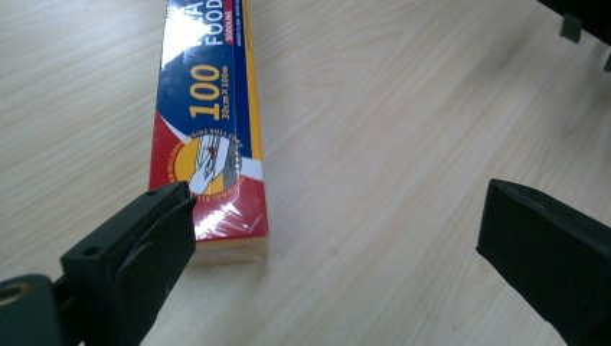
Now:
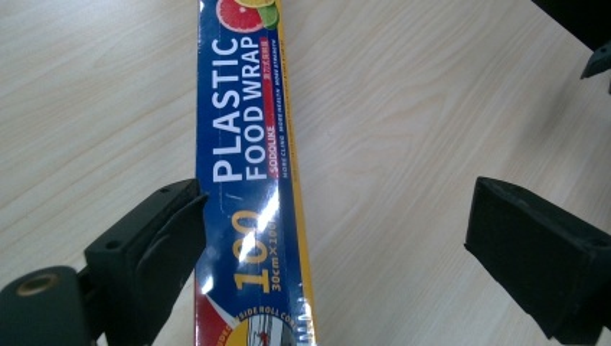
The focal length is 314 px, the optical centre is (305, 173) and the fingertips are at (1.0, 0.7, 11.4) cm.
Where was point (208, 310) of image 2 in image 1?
[163, 130]
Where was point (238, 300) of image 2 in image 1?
[191, 124]
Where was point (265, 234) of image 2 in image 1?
[219, 79]
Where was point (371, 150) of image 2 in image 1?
[332, 70]
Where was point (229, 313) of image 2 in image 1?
[183, 132]
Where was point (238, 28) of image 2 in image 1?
out of view
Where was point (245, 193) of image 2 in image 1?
[204, 53]
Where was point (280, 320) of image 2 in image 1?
[227, 139]
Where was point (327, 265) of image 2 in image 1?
[288, 155]
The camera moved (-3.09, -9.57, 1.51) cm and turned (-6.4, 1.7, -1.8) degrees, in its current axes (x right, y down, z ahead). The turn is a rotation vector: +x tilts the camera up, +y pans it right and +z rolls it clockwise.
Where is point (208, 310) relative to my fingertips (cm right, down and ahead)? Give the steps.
Same point in image 1: (163, 130)
Lens distortion: small
Without the rotation = (163, 130) rotated by (6.4, -1.7, 1.8) degrees = (150, 88)
Parallax in y = 88 − 310 = -222 px
Pixels from centre = 88 − 173 = -85 px
Depth = (focal length × move down − pixels from centre × move ahead) ÷ parallax = (314 × (-9.57) − (-85) × 1.51) ÷ (-222) = (-3004.98 − (-128.35)) ÷ (-222) = -2876.63 ÷ (-222) = 13.0 cm
Right of the camera = (x − centre x) × depth ÷ focal length = (208 − 305) × 13.0 ÷ 314 = -4.0 cm
Down from the camera = (y − centre y) × depth ÷ focal length = (310 − 173) × 13.0 ÷ 314 = 5.7 cm
Offset = (right, down, depth) − fingertips = (-4.0, 5.7, 13.0) − (1.0, 0.7, 11.4) = (-5.0, 5.0, 1.6) cm
Is that point where the fingertips would close? no
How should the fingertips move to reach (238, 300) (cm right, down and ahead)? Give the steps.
Same point in image 1: (191, 124)
Lens distortion: small
Without the rotation = (191, 124) rotated by (6.4, -1.7, 1.8) degrees = (180, 83)
Parallax in y = 83 − 300 = -217 px
Pixels from centre = 83 − 173 = -90 px
Depth = (focal length × move down − pixels from centre × move ahead) ÷ parallax = (314 × (-9.57) − (-90) × 1.51) ÷ (-217) = (-3004.98 − (-135.9)) ÷ (-217) = -2869.08 ÷ (-217) = 13.2 cm
Right of the camera = (x − centre x) × depth ÷ focal length = (238 − 305) × 13.2 ÷ 314 = -2.8 cm
Down from the camera = (y − centre y) × depth ÷ focal length = (300 − 173) × 13.2 ÷ 314 = 5.3 cm
Offset = (right, down, depth) − fingertips = (-2.8, 5.3, 13.2) − (1.0, 0.7, 11.4) = (-3.8, 4.6, 1.8) cm
Is that point where the fingertips would close? no
